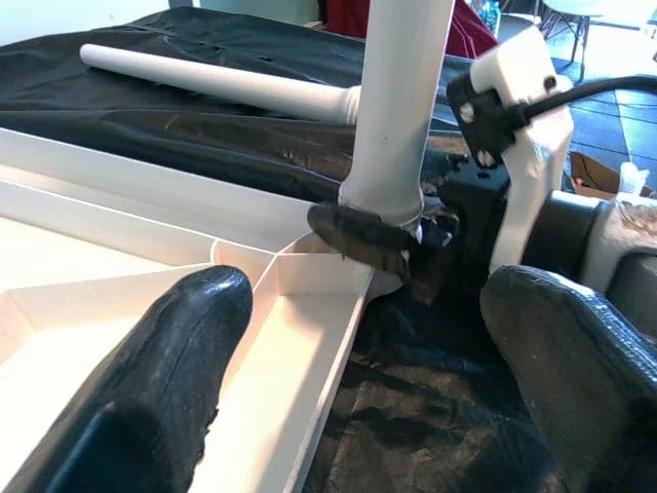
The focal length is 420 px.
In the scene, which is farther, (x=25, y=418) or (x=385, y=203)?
(x=385, y=203)

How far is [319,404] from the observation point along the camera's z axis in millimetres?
148

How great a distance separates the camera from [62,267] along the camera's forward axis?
226 mm

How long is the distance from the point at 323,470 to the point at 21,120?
1.098ft

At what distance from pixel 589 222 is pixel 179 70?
1.279 ft

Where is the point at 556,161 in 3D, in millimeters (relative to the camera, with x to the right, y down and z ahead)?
(90, -34, 168)

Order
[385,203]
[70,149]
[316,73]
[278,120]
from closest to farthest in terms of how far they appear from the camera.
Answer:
[385,203] < [70,149] < [278,120] < [316,73]

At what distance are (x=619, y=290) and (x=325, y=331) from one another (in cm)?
12.3

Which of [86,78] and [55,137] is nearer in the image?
[55,137]

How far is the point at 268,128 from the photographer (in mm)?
347

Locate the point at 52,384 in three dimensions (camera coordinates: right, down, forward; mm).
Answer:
(-117, 58, 176)

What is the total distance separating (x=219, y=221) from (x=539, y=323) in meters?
0.218

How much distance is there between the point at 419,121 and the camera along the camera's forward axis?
0.632ft

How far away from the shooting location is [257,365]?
0.189 m

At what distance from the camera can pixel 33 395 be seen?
17.2 centimetres

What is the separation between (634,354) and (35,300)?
21.4 centimetres

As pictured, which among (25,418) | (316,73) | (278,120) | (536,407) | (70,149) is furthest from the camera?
(316,73)

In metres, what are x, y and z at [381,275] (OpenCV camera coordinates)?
(0.026, 0.016, 0.224)

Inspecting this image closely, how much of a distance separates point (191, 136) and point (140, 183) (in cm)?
7.9

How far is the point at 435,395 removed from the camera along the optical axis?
190 mm

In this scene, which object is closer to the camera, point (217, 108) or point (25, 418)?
point (25, 418)

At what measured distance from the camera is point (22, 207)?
9.53 inches

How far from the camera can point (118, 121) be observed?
1.070ft
